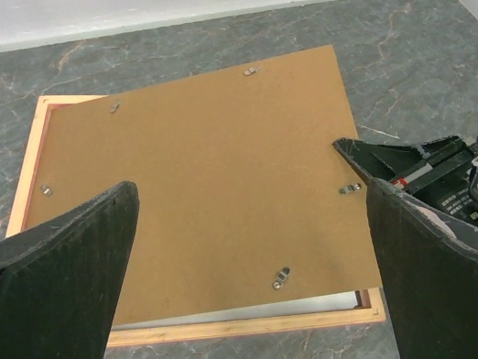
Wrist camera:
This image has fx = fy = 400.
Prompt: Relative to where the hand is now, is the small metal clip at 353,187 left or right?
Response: Right

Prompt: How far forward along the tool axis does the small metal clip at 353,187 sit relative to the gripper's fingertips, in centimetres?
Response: 12.8 cm

